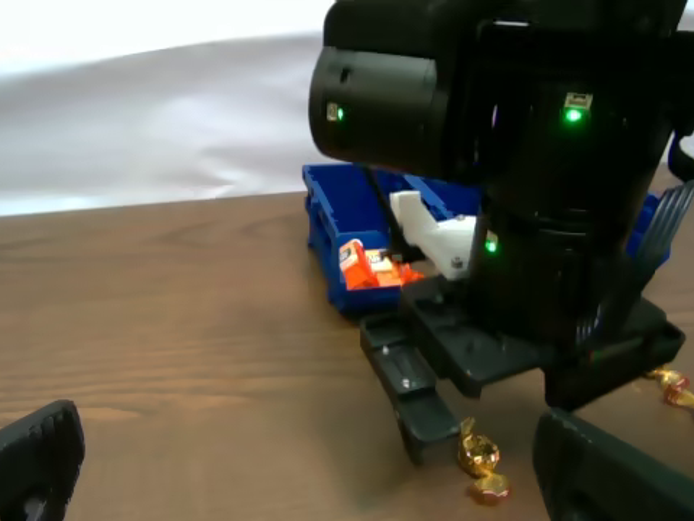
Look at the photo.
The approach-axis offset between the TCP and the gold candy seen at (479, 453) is 12.9 cm.
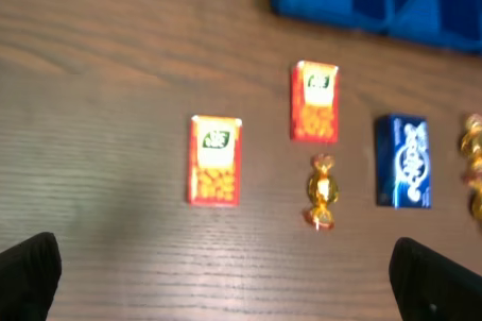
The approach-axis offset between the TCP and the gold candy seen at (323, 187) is 15.5 cm.
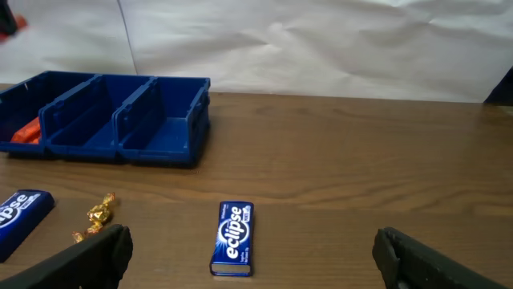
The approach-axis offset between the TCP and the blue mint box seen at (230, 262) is 8.8 cm.
